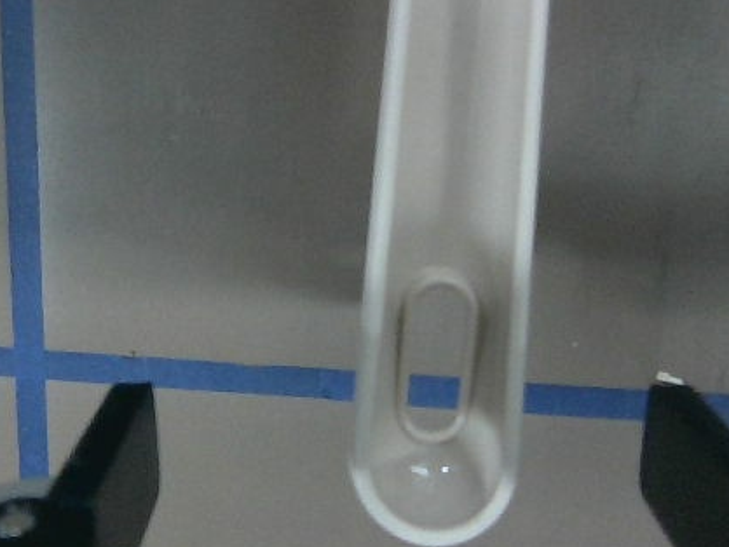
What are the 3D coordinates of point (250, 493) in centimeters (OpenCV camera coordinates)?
(-3.4, 6.6, 24.5)

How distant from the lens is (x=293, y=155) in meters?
0.230

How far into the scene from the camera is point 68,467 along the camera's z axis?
11.1cm

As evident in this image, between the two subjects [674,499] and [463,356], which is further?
[463,356]

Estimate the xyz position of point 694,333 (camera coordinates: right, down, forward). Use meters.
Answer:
(0.094, 0.017, 0.234)

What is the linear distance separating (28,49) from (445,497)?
0.556ft

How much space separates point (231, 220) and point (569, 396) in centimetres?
11.1

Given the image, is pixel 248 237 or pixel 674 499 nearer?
pixel 674 499

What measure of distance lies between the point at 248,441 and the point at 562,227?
0.111 meters

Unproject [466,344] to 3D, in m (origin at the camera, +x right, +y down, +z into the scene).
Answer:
(0.029, 0.020, 0.232)

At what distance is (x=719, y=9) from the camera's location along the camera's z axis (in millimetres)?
221

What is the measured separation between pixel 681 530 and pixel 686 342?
11.2 centimetres

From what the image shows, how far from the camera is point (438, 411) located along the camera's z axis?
241 millimetres

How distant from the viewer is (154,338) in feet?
0.787

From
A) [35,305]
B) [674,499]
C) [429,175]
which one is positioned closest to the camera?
[674,499]

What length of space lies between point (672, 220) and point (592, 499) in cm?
8.4

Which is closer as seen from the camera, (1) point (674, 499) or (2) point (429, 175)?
(1) point (674, 499)

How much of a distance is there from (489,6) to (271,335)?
11.1cm

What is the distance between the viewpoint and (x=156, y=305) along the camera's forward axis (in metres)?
0.238

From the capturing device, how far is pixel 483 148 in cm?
21.8

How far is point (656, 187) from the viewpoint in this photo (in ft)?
0.749

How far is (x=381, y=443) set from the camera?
209 mm

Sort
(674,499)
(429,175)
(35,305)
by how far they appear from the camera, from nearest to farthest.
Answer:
(674,499) → (429,175) → (35,305)
